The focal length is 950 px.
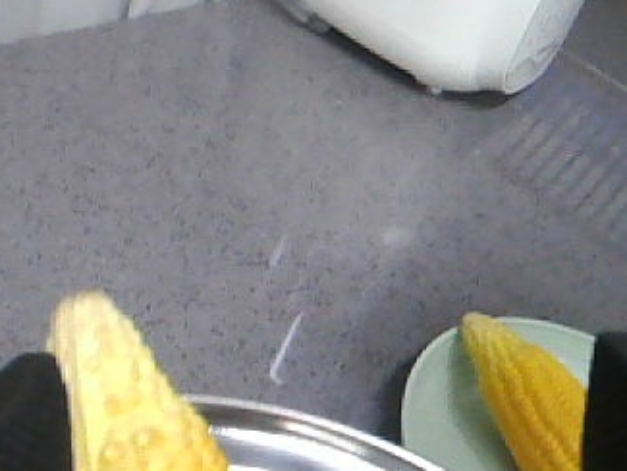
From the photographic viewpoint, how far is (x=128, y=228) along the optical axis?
49.0 centimetres

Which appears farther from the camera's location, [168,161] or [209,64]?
[209,64]

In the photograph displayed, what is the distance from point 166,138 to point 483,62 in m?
0.254

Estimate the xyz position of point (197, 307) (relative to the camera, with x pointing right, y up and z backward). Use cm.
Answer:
(-5.6, -3.5, -46.3)

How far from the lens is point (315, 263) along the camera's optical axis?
0.520m

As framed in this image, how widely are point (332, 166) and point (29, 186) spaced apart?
19.4 cm

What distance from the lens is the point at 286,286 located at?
497 millimetres

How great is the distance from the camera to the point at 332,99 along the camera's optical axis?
671mm

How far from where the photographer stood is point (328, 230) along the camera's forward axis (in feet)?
1.802

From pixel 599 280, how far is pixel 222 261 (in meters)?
0.256

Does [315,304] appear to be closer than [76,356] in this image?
No

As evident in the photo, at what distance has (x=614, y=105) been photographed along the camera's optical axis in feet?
2.778

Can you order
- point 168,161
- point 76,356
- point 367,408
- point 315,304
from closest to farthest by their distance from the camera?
1. point 76,356
2. point 367,408
3. point 315,304
4. point 168,161

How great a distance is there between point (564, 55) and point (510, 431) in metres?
0.559

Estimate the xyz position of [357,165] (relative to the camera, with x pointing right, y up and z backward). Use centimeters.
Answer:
(2.8, 4.6, -61.6)

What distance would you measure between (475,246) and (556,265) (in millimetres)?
58

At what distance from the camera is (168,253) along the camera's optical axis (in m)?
0.486

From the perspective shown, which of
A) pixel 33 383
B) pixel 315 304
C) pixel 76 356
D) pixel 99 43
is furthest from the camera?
pixel 99 43

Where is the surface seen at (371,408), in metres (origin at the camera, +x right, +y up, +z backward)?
(0.027, -0.080, -0.451)

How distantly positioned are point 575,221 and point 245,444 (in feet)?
1.537

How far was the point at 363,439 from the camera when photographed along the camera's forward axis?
9.64 inches

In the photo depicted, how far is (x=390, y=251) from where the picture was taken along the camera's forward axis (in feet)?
1.819

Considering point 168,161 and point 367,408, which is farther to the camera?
point 168,161
